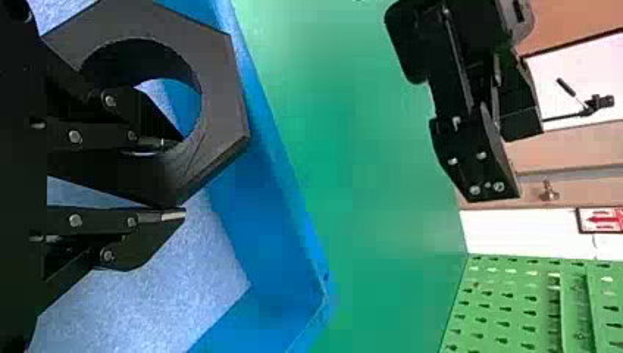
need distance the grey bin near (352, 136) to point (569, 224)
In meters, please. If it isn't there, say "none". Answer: none
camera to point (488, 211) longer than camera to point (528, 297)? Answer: yes
